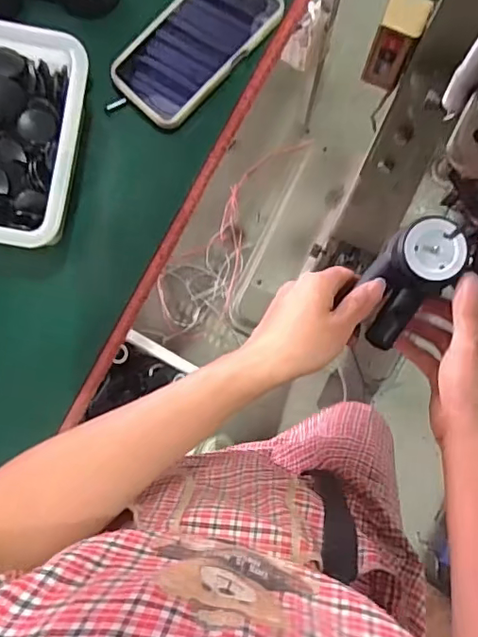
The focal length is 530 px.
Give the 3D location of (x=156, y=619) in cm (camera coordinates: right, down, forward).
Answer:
(-3.7, 13.5, 22.4)

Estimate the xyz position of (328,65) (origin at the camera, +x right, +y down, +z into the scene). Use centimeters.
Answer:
(21.3, -58.2, 133.3)

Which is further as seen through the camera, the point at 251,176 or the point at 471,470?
the point at 251,176

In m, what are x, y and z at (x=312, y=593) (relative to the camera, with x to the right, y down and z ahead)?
(0.044, 0.166, 0.297)

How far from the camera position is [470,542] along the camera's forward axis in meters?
0.35

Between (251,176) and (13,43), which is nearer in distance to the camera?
(13,43)

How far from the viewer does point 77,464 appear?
1.105 ft

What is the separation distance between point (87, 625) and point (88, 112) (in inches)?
17.83

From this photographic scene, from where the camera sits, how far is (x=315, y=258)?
1.22 metres

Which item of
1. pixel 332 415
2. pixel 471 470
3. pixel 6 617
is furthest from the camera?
pixel 332 415

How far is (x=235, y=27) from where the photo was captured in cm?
56.2

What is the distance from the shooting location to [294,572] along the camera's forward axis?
0.32m

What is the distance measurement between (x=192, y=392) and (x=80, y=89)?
0.28m

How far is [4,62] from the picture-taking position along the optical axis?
0.49m

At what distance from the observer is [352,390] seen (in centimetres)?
117.6

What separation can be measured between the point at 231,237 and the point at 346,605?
1.19m

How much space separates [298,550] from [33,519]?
0.21 metres

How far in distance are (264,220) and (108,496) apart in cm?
112.9

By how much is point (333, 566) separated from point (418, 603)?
0.13 m

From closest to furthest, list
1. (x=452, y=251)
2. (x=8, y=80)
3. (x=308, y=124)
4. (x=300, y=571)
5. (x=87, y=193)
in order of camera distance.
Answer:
(x=300, y=571) → (x=452, y=251) → (x=8, y=80) → (x=87, y=193) → (x=308, y=124)

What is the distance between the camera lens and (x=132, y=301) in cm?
50.9

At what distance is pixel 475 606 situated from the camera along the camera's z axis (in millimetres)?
333
